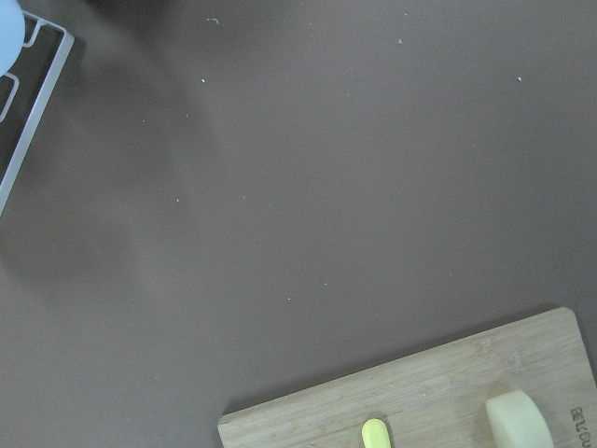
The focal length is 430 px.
Camera distance of the spot at pixel [412, 376]?
1: 219 millimetres 2: 380 millimetres
2
Range to the spot at pixel [576, 253]?
1: 187 millimetres 2: 396 millimetres
2
How far does the camera sit from the spot at pixel [593, 77]?
1: 842 millimetres 2: 395 millimetres
2
